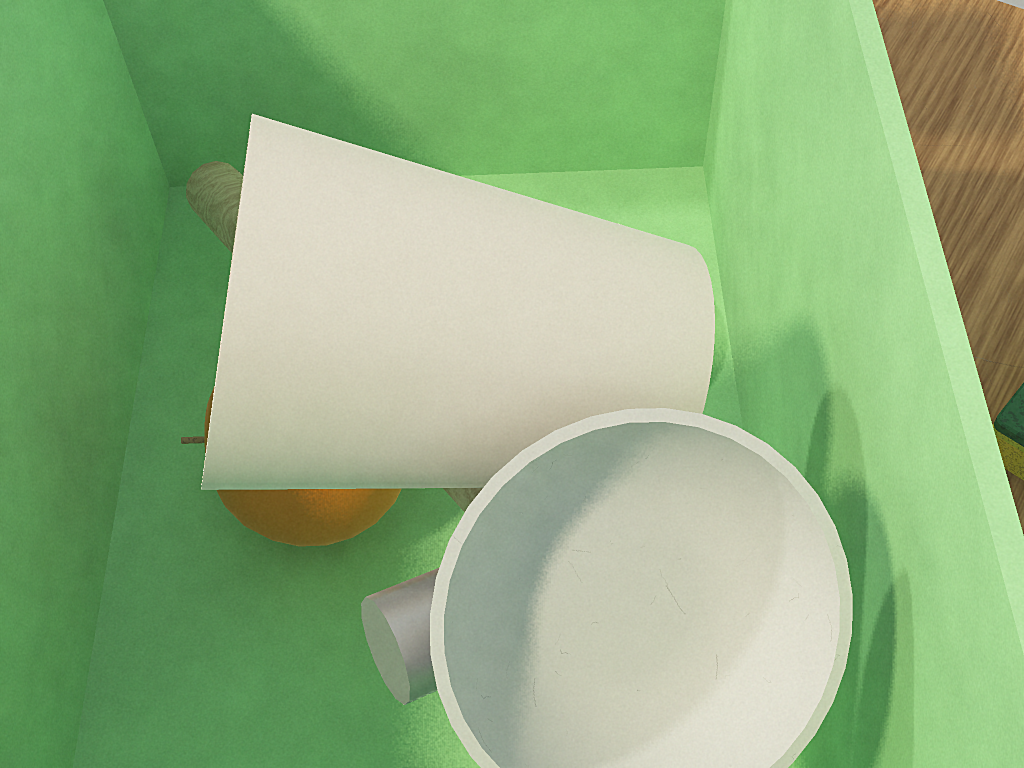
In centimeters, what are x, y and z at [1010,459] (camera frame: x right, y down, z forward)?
(19.3, 2.9, 49.5)

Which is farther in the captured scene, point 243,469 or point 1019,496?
point 1019,496

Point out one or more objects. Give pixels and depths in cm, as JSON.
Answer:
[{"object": "cup", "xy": [431, 322], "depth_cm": 28.0}]

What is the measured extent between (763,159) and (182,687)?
0.279m

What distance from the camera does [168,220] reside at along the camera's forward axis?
1.919 feet

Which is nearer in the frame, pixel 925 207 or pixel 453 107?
pixel 925 207

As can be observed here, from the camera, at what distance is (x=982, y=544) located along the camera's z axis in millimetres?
249

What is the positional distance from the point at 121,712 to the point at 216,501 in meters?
0.088

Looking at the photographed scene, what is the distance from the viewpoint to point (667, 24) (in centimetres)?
52.6

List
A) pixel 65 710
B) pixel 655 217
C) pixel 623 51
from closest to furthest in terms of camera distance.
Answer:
pixel 65 710 < pixel 623 51 < pixel 655 217

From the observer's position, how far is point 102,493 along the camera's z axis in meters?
0.485

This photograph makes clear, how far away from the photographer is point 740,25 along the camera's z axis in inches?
19.14

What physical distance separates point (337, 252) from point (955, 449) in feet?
0.444

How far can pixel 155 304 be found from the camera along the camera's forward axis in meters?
0.558

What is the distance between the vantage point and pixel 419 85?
1.803ft

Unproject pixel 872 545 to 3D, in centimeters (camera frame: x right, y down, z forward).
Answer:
(9.2, 4.1, 32.8)

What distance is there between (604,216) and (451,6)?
119mm

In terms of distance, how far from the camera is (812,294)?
384mm
